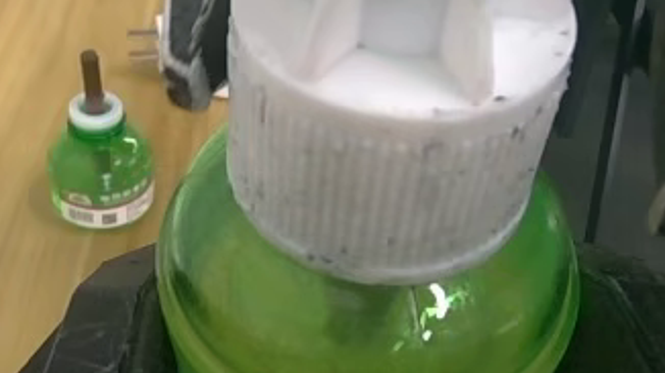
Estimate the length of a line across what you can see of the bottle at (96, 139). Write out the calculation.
Actual size ~ 3.4 cm
Edge pixels: (56, 143), (139, 136)
Apparent size = sqrt((139 - 56)**2 + (143 - 136)**2) = 83 px
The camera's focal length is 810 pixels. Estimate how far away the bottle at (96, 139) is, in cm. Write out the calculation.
Distance = focal length * actual size / apparent size = 810 * 3.4 / 83 = 33.2 cm
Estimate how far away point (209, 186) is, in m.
0.074
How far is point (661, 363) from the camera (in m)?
0.066
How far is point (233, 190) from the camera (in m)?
0.070
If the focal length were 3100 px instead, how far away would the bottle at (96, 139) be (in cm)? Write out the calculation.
Distance = focal length * actual size / apparent size = 3100 * 3.4 / 83 = 127.0 cm
